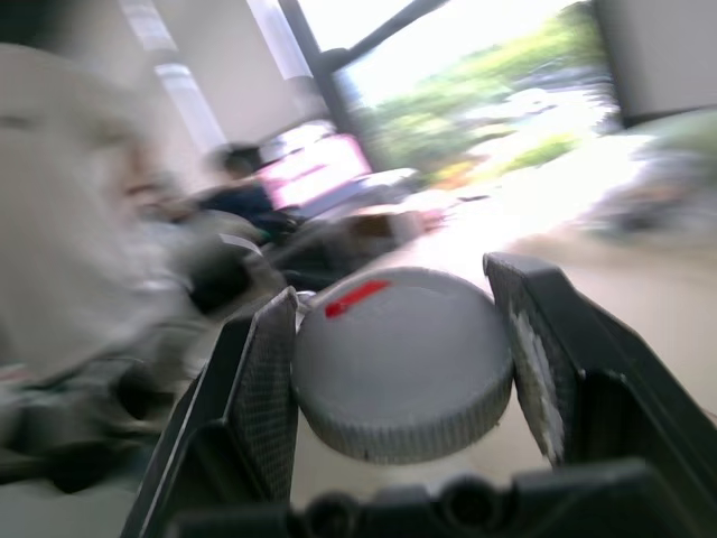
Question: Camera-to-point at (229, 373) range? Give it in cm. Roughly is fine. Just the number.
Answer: 7

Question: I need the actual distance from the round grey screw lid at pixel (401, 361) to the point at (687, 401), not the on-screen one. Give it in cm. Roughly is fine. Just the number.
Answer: 4

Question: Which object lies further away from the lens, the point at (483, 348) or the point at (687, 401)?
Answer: point at (483, 348)

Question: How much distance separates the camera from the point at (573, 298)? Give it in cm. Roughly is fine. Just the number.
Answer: 7

